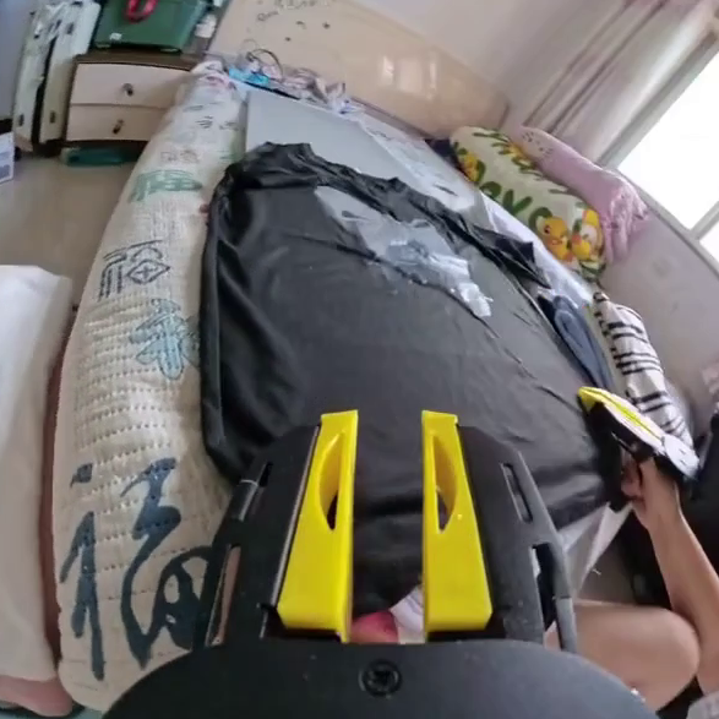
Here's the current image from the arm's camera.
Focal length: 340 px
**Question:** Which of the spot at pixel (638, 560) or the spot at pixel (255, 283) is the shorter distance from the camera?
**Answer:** spot at pixel (255, 283)

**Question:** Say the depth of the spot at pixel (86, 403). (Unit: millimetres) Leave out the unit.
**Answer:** 200

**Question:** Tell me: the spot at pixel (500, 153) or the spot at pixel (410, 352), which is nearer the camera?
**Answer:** spot at pixel (410, 352)

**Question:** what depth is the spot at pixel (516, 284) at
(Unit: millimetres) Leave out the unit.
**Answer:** 697

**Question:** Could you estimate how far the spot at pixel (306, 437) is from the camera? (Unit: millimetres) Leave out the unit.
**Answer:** 104

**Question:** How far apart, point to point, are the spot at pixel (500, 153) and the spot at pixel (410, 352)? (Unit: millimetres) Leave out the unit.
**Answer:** 2038

